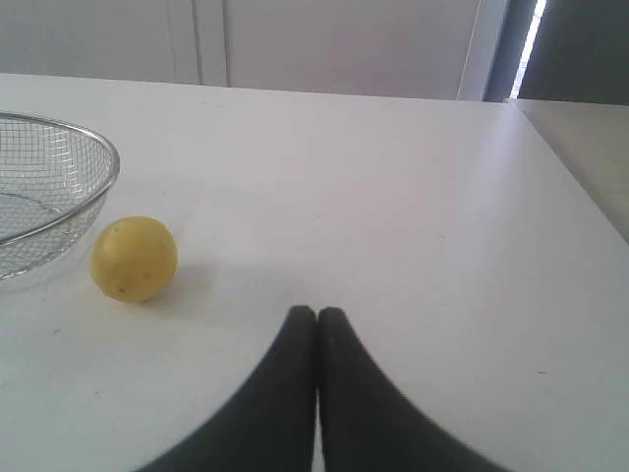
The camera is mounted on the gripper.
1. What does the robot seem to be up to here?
It may be about to pick up the round yellow object, perhaps to put it in the wire mesh basket, though nothing is being held yet.
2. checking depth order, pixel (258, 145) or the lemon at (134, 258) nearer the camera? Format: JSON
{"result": "lemon at (134, 258)"}
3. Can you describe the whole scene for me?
A round yellow object that looks like a fruit sits on a mostly bare white tabletop, next to a wire mesh basket that is cut off by the left edge. Dark, pointed gripper fingers come up from the bottom of the view. Behind the table there is a pale, plain background.
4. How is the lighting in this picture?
Soft and fairly even, with faint shadows
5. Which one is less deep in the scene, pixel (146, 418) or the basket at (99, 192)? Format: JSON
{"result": "pixel (146, 418)"}
